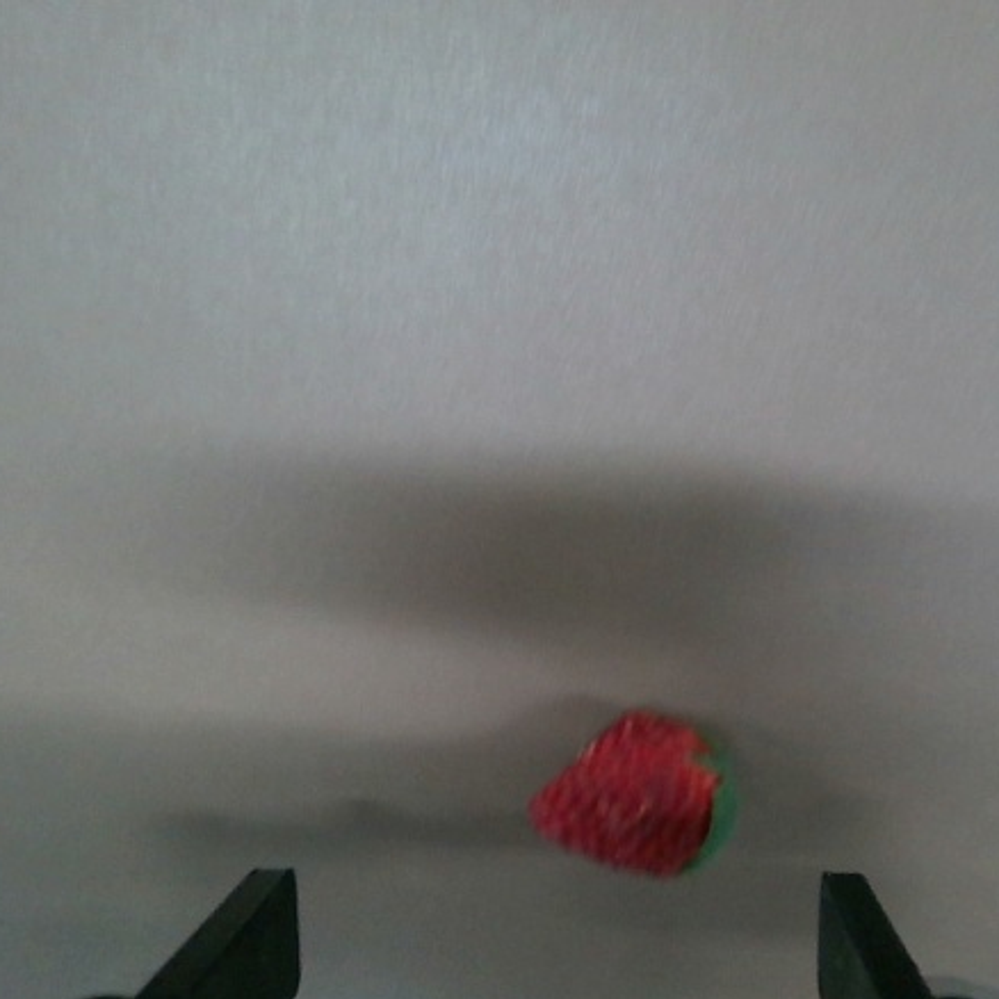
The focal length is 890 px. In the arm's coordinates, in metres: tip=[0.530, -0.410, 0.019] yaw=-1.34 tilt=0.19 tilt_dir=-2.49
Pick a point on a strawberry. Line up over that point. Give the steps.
Strawberry: pixel (642, 803)
Going straight down, the gripper lands at: (559, 855)
Error right in the picture ≈ 0.015 m
Error up in the picture ≈ 0.013 m
Picture right, in the arm's axes = (cos(yaw), sin(yaw)) = (cos(-1.34), sin(-1.34)) = (0.229, -0.973)
Picture up, in the arm's axes = (-sin(yaw), cos(yaw)) = (0.973, 0.229)
Move = error right · picture right + error up · picture up = 0.015 · (0.229, -0.973) + 0.013 · (0.973, 0.229) = (0.016, -0.012) m
Goal = tip + move = (0.530, -0.410) + (0.016, -0.012) = (0.546, -0.422) m
Distance to move = √(0.016² + (-0.012)²) = 0.02000 m
Lined up already (within 0.02 m)? 0.02000 ≥ 0.02, so no
